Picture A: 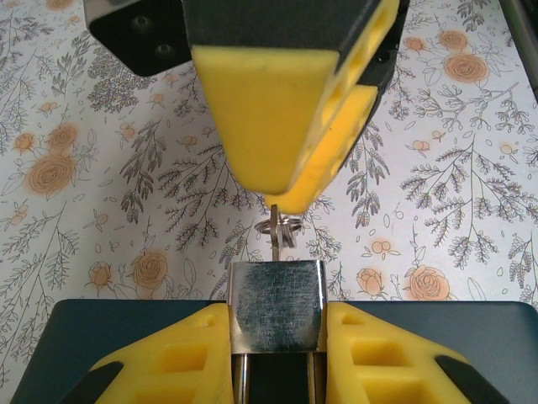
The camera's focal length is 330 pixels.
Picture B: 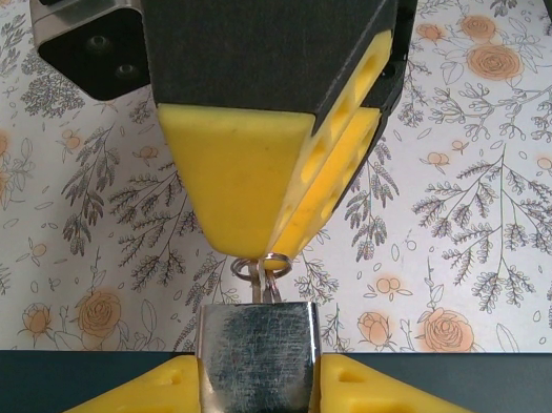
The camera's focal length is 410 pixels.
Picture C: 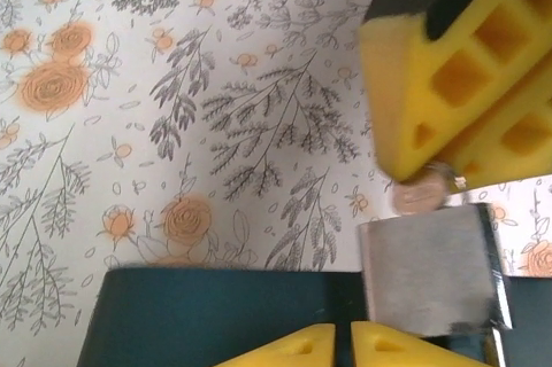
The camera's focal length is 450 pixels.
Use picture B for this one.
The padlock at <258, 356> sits 0.007 meters from the gripper's fingertips.
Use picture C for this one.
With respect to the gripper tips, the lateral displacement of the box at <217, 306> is 0.030 meters to the left.
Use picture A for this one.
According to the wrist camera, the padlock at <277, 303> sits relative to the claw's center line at 0.007 meters up.
